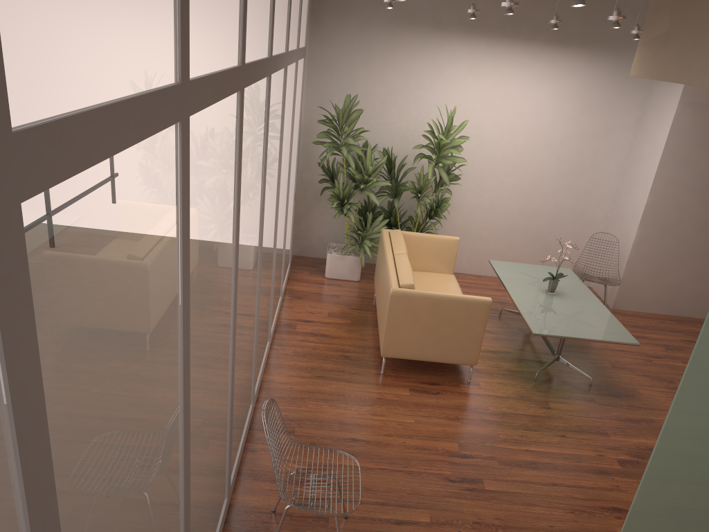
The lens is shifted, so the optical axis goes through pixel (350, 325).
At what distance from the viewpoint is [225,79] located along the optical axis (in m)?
2.28

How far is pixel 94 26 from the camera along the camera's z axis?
42.9 inches

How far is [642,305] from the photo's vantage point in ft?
24.4

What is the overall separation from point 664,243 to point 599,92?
1.90 metres

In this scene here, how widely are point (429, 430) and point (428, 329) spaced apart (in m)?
0.94

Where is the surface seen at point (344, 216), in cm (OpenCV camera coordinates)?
(-7, -137, 771)

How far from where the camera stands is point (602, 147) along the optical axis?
24.1ft

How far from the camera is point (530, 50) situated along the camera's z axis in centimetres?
688

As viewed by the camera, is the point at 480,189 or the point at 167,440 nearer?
the point at 167,440

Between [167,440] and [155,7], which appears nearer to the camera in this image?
[155,7]

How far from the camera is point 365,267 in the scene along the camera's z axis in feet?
25.7

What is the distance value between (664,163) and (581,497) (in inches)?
170

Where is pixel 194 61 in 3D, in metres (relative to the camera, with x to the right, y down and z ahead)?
(-0.46, -0.78, 1.82)

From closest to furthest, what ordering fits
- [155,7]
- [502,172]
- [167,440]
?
[155,7] < [167,440] < [502,172]

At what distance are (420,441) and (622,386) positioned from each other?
2.33m

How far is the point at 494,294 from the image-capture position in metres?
7.45

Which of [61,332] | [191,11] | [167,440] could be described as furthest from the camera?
[167,440]

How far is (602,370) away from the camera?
594 cm

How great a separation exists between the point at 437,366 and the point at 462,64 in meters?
3.61

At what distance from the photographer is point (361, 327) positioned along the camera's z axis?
20.4 feet

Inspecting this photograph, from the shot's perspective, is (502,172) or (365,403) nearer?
(365,403)

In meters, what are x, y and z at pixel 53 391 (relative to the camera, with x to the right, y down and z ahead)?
(-0.52, 0.12, 1.07)

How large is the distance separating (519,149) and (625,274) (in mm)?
1957
